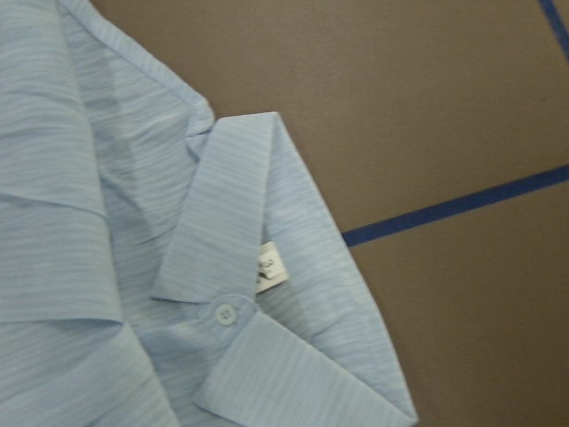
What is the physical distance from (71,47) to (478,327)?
0.32 metres

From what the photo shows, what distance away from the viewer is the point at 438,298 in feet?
0.86

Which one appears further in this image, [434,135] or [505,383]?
[434,135]

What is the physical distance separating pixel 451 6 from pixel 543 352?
23.9 cm

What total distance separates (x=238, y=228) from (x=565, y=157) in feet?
0.72

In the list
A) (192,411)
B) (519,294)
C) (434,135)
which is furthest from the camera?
(434,135)

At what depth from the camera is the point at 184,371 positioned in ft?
0.81

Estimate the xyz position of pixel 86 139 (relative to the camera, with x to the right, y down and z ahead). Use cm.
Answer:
(-12.9, -4.8, 28.1)

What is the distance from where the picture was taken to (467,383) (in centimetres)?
25.3

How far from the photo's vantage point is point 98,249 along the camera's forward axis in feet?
0.87

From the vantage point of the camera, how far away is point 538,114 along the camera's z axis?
11.43 inches

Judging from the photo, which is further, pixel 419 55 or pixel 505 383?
pixel 419 55

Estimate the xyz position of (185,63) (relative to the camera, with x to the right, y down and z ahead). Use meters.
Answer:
(-0.068, -0.103, 0.295)

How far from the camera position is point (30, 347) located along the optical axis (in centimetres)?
24.6

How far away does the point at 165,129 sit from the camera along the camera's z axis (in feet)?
0.92

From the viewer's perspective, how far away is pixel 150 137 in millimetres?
278

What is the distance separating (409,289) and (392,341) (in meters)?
0.03

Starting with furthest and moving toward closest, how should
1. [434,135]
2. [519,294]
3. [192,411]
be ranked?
[434,135] → [519,294] → [192,411]

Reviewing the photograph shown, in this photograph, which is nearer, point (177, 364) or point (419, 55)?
point (177, 364)

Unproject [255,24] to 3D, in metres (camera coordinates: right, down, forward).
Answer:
(-0.020, -0.132, 0.302)

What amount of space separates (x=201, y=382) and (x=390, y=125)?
198mm

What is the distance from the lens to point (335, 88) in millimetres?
292

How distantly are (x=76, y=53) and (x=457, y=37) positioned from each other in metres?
0.26
